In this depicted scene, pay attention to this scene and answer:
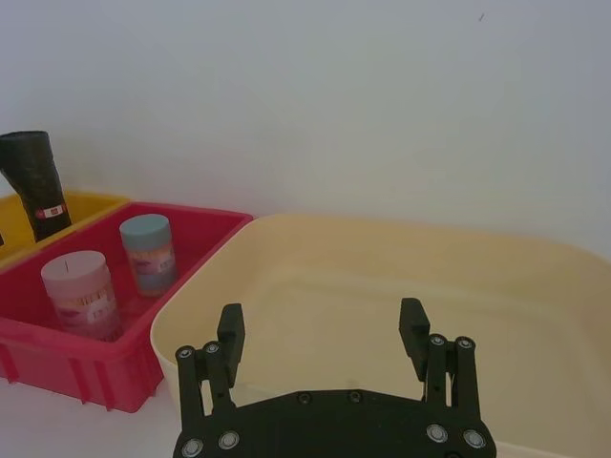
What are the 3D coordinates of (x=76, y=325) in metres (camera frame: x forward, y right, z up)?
(0.320, -0.198, -0.083)

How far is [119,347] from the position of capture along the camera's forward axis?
24.8 centimetres

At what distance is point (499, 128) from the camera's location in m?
0.346

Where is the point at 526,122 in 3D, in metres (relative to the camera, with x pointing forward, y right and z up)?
(0.336, 0.198, 0.097)

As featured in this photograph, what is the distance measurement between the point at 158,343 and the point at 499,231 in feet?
1.092

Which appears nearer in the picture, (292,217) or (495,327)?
(495,327)

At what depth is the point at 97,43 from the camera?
0.431 m

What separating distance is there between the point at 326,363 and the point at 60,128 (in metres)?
0.465

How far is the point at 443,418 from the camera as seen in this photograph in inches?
4.09

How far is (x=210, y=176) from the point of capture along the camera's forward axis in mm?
469

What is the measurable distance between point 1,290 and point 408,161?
1.313ft

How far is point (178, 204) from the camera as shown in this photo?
0.499m

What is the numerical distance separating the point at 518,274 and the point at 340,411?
13.39 inches

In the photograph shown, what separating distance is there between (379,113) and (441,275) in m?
0.183

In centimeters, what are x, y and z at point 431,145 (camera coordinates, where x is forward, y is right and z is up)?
(37.2, 12.3, 8.3)

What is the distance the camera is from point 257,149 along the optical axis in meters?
0.433

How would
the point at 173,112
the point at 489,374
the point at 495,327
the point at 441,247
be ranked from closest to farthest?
the point at 489,374, the point at 495,327, the point at 441,247, the point at 173,112

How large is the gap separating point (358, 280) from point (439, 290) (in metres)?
0.089

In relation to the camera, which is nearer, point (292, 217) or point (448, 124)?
point (448, 124)

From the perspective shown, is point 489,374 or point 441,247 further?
point 441,247

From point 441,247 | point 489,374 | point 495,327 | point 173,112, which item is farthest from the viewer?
point 173,112

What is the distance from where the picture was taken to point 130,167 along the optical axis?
496 mm

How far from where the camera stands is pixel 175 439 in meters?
0.264
